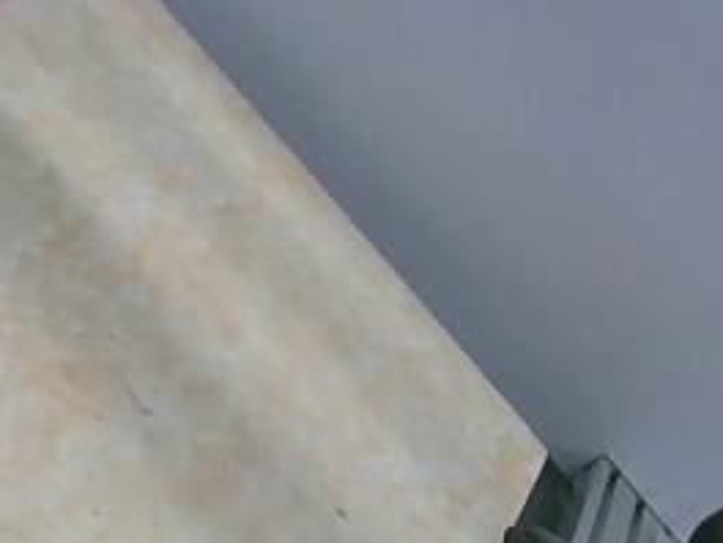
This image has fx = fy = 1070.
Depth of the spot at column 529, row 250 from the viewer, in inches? 32.4 in
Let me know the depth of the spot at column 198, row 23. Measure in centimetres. 86.7 cm
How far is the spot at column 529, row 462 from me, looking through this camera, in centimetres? 73.3 cm
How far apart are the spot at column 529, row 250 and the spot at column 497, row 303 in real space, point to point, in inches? 1.8 in
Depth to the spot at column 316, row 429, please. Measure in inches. 21.5 in
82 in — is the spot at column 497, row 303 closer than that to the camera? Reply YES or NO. YES
